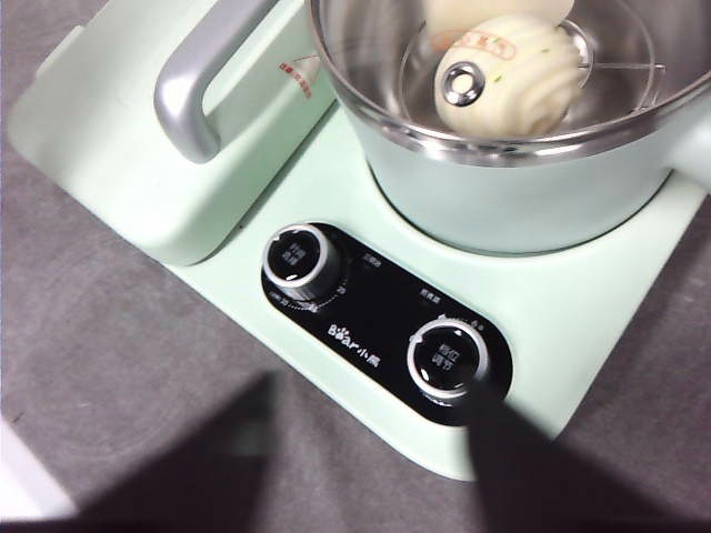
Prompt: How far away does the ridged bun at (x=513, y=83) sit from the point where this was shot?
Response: 0.182 m

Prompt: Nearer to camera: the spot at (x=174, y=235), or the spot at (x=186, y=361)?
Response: the spot at (x=174, y=235)

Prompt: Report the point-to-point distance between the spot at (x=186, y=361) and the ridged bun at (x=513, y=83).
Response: 0.245 m

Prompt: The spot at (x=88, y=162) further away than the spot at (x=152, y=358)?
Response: no

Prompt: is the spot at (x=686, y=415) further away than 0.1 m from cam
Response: yes

